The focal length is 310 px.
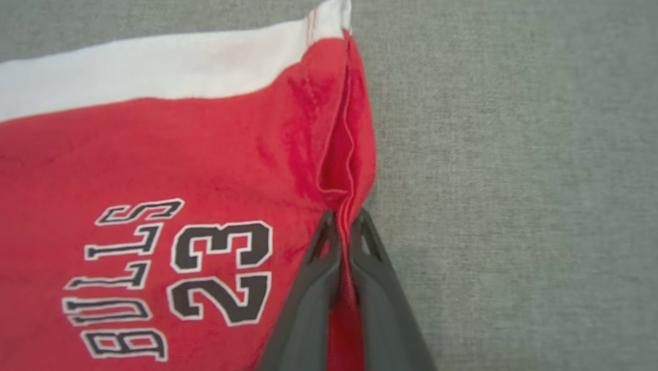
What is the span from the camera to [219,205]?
0.11m

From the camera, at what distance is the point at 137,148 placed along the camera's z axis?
11.6 cm

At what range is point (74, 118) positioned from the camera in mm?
121

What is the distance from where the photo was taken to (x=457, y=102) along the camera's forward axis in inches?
5.04

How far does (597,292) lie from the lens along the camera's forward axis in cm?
10.7

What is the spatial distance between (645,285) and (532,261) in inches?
1.78

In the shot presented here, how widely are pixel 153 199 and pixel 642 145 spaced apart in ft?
0.65

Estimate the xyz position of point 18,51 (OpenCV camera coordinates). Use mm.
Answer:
(-146, -63, 139)

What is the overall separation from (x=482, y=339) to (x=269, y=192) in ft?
0.29

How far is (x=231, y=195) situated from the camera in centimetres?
10.8

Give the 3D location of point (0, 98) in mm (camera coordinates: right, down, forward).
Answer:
(-139, -37, 125)

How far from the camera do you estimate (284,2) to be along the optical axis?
0.476 ft

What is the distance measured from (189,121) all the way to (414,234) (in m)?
0.10

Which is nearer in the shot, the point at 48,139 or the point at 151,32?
the point at 48,139

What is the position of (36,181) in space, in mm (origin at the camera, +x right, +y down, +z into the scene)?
(-110, -2, 113)

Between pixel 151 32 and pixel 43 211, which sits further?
pixel 151 32

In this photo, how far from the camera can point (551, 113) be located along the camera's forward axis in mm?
127

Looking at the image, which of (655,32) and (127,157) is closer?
(127,157)

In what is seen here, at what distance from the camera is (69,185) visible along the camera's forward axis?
0.368 feet

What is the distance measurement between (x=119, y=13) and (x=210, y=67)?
63mm

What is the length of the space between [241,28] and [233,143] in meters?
0.06
